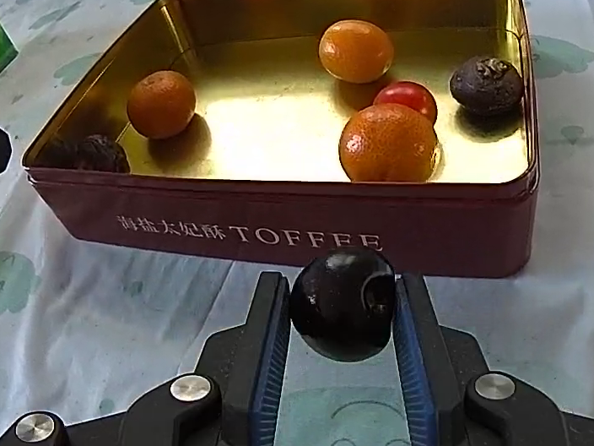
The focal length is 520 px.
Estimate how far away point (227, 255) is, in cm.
21.7
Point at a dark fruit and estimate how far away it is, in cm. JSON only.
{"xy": [344, 301], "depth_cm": 10.9}
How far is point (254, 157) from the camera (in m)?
0.27
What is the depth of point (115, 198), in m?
0.21
